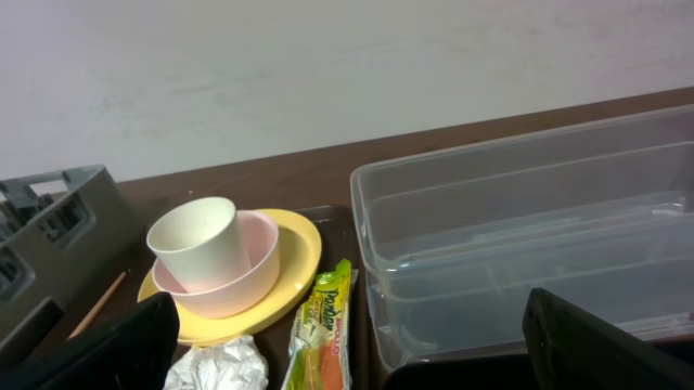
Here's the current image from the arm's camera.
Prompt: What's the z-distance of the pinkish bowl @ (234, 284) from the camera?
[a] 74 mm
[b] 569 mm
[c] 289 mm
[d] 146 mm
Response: c

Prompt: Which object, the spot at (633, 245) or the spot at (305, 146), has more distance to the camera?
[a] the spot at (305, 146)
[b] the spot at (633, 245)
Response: a

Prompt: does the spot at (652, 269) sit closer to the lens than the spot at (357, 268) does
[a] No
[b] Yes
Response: b

